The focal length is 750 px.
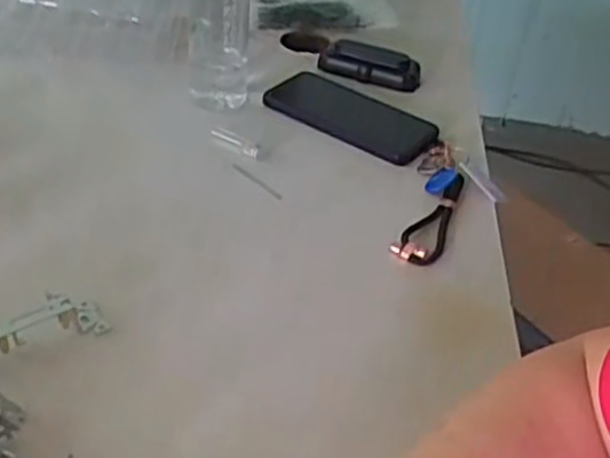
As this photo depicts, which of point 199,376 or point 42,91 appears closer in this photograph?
point 199,376

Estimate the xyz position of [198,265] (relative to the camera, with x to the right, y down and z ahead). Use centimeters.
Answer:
(-7.9, 2.7, 55.7)

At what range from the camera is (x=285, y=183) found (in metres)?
0.640

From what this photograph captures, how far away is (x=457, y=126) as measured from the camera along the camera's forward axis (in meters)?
0.743

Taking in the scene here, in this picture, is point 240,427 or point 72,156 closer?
point 240,427

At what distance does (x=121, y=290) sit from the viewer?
0.518 metres

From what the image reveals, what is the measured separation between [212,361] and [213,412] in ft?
0.127

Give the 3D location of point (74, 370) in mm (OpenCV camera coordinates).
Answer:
(-141, 87, 466)

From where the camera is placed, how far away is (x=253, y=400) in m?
0.451

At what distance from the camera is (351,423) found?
44.8cm

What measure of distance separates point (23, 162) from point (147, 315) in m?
0.217

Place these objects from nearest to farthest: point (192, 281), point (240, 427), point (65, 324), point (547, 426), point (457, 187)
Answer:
point (547, 426), point (240, 427), point (65, 324), point (192, 281), point (457, 187)

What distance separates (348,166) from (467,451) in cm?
36.1

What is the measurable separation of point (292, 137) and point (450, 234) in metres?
0.191

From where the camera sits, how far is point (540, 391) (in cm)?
38.5

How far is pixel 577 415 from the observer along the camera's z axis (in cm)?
37.8

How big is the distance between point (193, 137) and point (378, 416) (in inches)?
13.43

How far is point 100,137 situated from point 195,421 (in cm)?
32.7

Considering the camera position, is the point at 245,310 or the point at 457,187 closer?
the point at 245,310

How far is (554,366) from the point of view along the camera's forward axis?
0.402 meters

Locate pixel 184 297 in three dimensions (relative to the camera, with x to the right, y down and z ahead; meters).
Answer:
(-0.083, 0.047, 0.524)

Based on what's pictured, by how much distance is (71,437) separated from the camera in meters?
0.436

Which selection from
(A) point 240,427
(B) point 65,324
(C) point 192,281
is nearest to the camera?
(A) point 240,427
